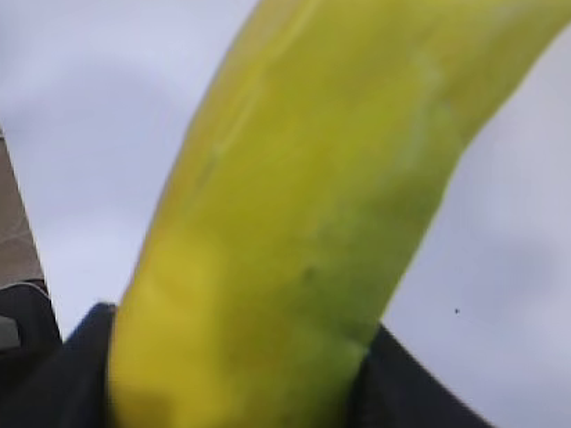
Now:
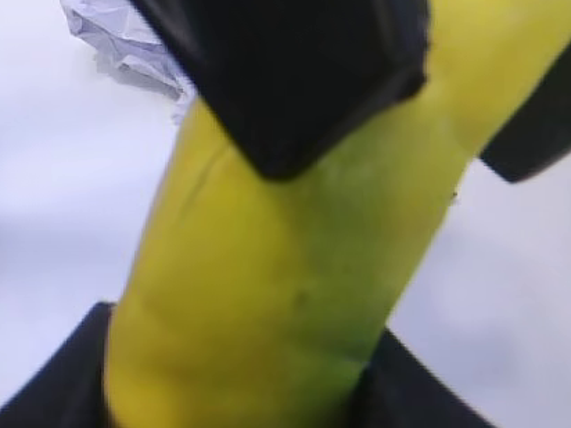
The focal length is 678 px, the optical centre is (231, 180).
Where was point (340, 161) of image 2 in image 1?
moved
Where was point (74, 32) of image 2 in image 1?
out of view
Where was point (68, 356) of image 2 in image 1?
on the gripper
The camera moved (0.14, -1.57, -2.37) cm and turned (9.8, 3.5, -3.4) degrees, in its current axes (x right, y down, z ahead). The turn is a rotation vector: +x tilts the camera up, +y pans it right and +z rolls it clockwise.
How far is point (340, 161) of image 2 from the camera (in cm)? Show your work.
Same point in image 1: it moved, so can't triangulate
Depth ≈ 7.2 cm
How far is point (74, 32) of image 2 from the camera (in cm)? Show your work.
Same point in image 1: out of view, so can't triangulate
Depth ≈ 46.1 cm
